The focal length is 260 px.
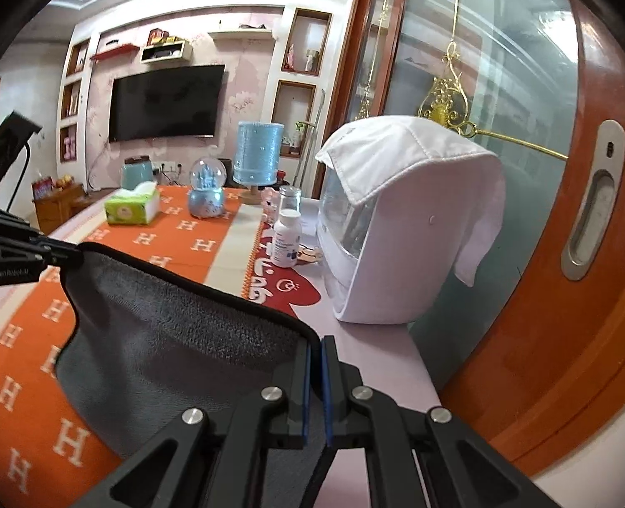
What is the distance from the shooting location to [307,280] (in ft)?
1.50

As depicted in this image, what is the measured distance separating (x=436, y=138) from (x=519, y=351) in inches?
9.50

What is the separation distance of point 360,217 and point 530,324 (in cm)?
23.7

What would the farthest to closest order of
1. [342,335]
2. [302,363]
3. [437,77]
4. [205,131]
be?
[205,131], [437,77], [342,335], [302,363]

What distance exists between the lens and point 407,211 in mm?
264

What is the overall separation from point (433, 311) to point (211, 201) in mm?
558

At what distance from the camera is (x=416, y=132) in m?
0.23

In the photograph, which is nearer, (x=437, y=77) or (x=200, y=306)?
(x=200, y=306)

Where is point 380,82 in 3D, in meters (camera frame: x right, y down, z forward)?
(0.207, -0.537, 0.641)

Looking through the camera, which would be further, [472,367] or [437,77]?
[437,77]

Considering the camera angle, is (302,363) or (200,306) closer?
(302,363)

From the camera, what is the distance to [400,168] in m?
0.23

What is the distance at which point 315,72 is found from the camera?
63.59 inches

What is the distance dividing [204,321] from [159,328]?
43mm

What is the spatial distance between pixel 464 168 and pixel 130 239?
2.039 ft

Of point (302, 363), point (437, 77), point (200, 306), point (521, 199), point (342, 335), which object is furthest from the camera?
point (437, 77)

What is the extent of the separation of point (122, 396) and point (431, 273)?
0.38 meters

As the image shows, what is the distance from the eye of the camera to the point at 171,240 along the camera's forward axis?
49.5 cm

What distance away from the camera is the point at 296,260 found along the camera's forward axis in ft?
1.62

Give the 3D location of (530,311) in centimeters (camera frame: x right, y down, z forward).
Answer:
(22.6, 5.4, 18.6)

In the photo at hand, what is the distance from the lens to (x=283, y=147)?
195.0 cm

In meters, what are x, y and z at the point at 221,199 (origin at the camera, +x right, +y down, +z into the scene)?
(-0.235, -0.145, 0.625)

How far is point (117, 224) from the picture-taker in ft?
1.69
